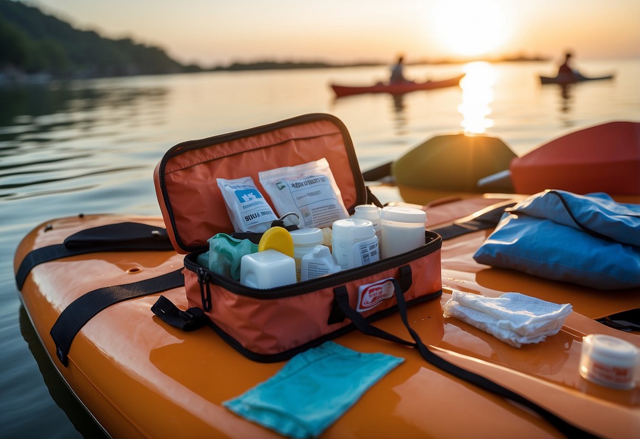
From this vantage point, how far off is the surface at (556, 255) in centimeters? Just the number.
89.9

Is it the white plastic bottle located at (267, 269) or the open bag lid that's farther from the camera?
open bag lid

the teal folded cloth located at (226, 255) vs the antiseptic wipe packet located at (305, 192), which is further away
antiseptic wipe packet

